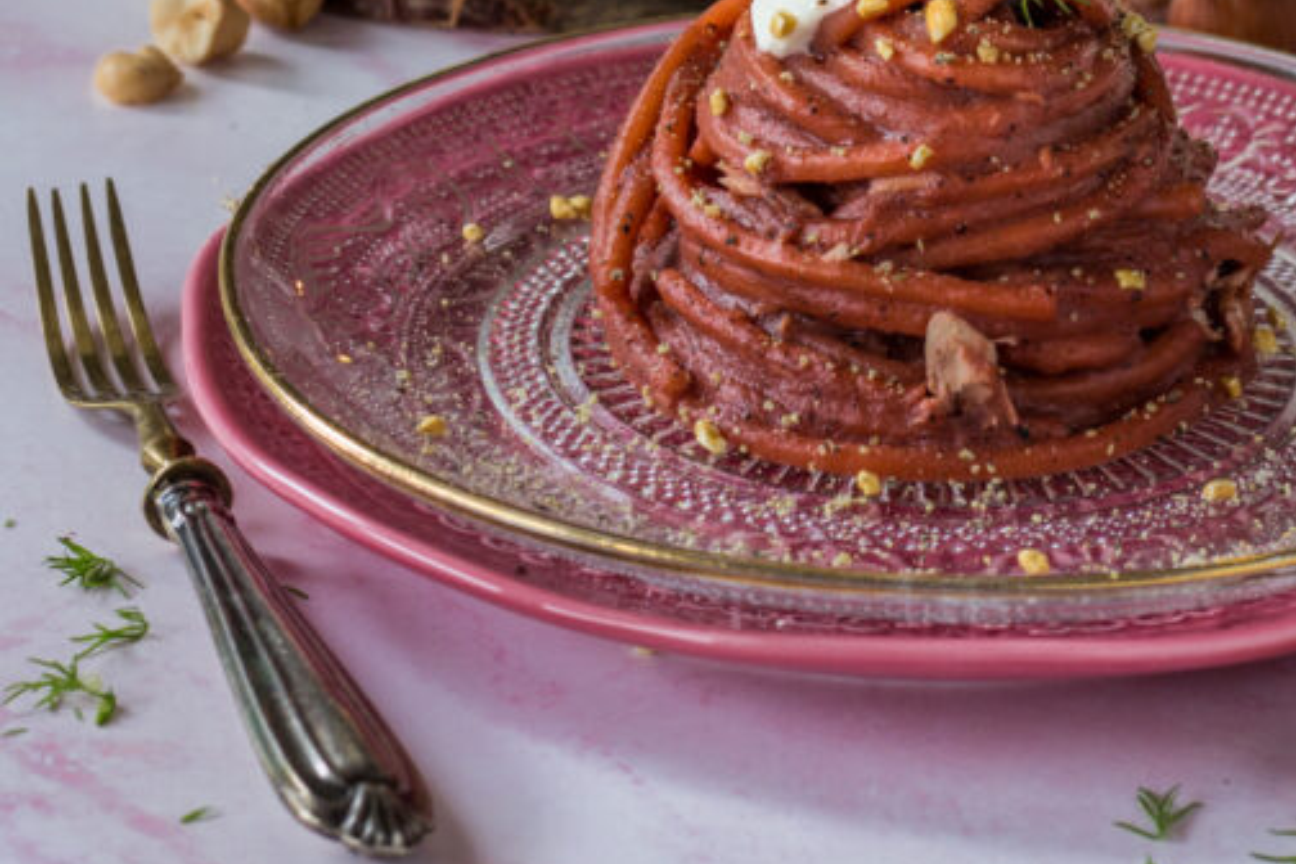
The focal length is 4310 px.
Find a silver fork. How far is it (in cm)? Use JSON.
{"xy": [222, 564], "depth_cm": 59.4}
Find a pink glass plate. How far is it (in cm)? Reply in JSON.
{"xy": [867, 639], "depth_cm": 57.0}
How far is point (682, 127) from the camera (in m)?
0.64
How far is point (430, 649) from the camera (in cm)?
60.7
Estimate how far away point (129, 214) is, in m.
0.71
